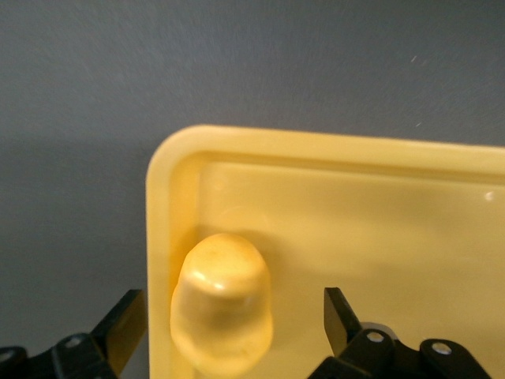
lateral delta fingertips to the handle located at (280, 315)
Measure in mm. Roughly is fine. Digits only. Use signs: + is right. No handle in view.
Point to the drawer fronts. Not in this picture.
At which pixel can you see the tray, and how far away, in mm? (355, 214), 199 millimetres
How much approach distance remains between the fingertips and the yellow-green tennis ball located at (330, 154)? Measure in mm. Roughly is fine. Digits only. No yellow-green tennis ball in this image.
